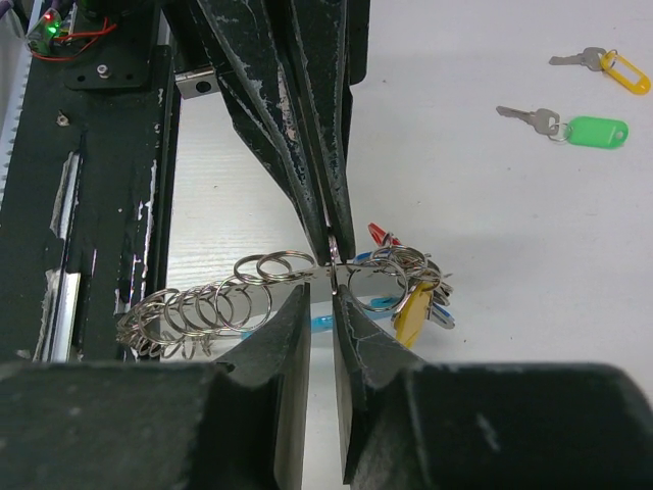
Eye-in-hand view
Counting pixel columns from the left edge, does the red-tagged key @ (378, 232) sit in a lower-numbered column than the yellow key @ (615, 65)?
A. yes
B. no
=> A
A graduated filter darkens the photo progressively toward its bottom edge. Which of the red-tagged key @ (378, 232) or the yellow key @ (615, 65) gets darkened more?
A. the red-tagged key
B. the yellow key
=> A
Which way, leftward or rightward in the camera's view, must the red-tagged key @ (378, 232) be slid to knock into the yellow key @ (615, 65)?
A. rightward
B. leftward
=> A
